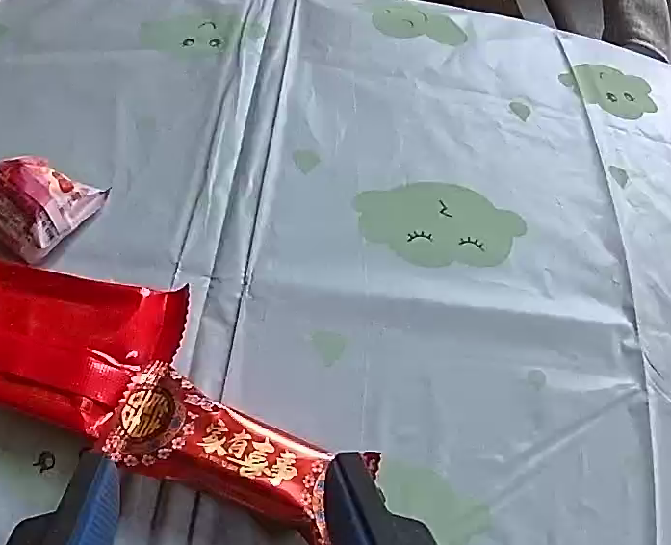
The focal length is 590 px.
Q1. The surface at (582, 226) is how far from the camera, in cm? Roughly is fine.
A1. 25 cm.

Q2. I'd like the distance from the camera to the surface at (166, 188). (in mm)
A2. 239 mm.

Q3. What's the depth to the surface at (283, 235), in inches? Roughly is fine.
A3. 9 in.

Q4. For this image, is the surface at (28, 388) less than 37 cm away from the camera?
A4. Yes.

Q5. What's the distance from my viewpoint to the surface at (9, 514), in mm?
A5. 159 mm.

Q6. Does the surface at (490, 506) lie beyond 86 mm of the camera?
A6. Yes.

